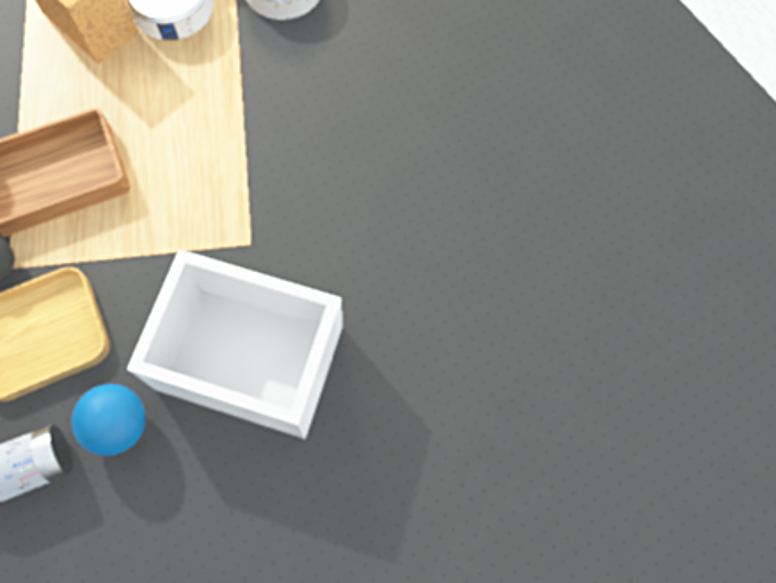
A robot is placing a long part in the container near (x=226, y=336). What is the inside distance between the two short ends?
Roughly 121 mm.
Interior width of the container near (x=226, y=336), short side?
Roughly 87 mm.
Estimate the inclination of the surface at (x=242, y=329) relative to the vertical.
Roughly 90 degrees.
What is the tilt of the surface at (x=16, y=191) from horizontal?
Roughly 0 degrees.
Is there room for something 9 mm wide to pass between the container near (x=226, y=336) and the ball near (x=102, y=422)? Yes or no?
Yes.
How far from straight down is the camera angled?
Roughly 19 degrees.
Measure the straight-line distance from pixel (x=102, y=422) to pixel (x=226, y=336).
Roughly 126 mm.
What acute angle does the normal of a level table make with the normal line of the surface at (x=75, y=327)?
Roughly 0 degrees.
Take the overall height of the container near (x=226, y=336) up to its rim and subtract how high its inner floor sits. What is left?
Roughly 71 mm.
